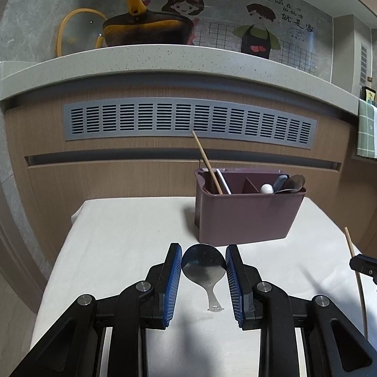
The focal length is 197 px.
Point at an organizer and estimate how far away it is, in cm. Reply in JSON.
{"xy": [247, 215], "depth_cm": 30.1}
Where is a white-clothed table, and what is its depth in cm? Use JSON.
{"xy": [125, 224], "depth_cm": 35.0}
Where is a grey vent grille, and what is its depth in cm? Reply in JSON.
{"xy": [189, 122], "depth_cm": 37.5}
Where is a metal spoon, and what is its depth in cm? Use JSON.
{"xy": [203, 269], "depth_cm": 12.3}
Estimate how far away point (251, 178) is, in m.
0.354
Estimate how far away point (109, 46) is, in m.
0.422
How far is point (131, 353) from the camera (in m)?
0.043
